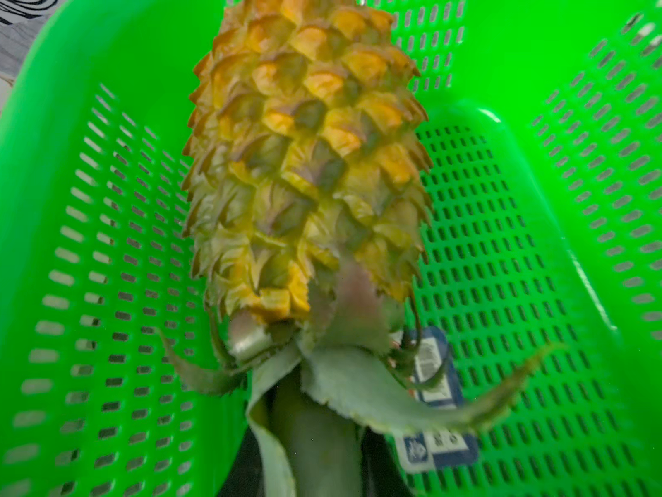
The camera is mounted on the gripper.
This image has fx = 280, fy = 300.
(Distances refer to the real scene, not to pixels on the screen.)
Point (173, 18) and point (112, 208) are 91 mm apart.
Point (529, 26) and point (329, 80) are 139 mm apart.
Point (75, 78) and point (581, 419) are 257 mm apart.
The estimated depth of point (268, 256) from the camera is 70 mm.
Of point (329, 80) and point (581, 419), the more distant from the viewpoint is point (581, 419).
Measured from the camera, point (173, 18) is 129 mm away.
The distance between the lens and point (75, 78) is 108 mm.
